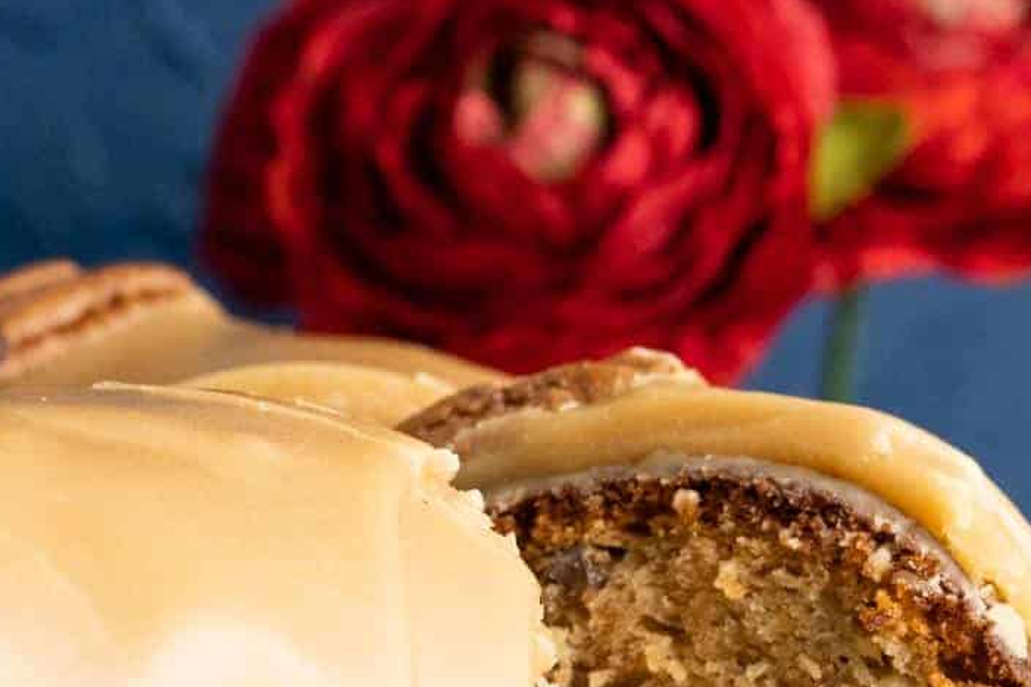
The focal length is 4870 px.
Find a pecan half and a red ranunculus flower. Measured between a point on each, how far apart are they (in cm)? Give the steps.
Pecan half: at (33, 319), depth ≈ 49.9 cm
Red ranunculus flower: at (528, 147), depth ≈ 59.7 cm
Difference in the image plane ≈ 5.9 cm
Depth difference = 59.7 - 49.9 = 9.8 cm
Distance = √(difference in the image plane² + depth difference²) = √(5.9² + 9.8²) = 11.4 cm
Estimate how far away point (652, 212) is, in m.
0.59
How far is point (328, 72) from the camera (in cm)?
60.7
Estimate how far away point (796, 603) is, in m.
0.44
